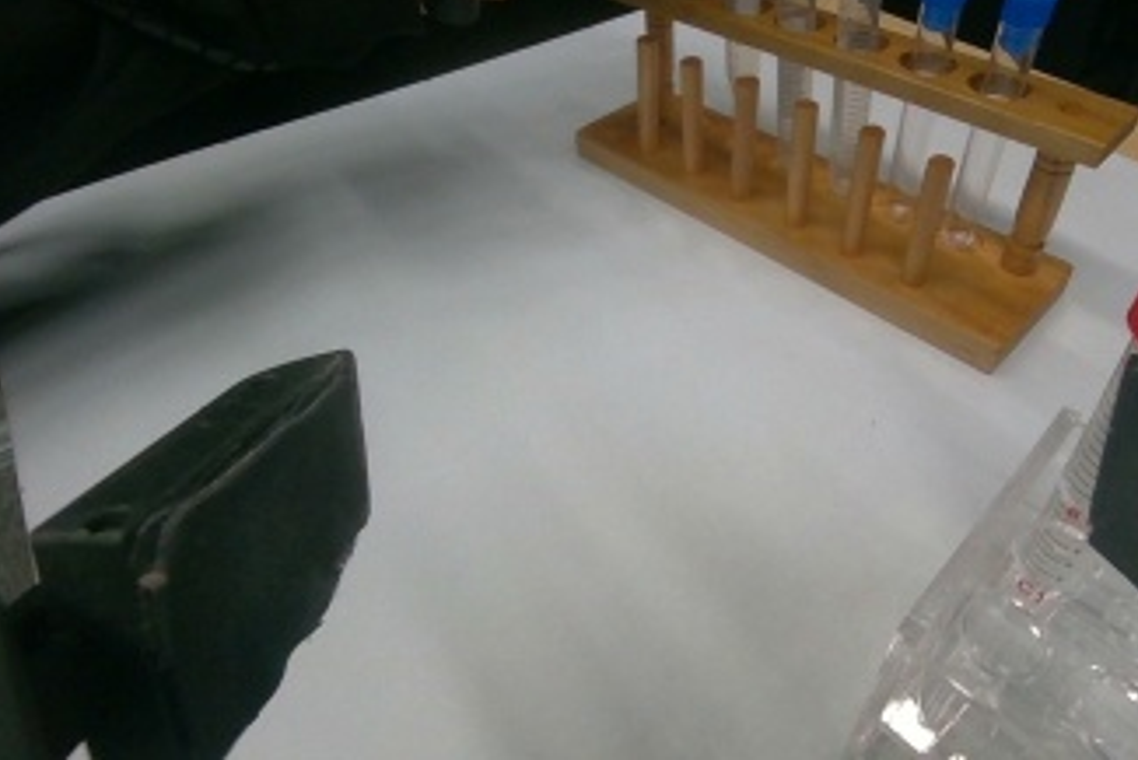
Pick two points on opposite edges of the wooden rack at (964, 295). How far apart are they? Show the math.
Real size ≈ 19.1 cm
Edge pixels: (639, 90), (1045, 233)
Size in pixels = √((1045 − 639)² + (233 − 90)²) = 430 px
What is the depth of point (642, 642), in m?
0.22
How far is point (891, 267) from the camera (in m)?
0.32
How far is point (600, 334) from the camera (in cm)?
31.6
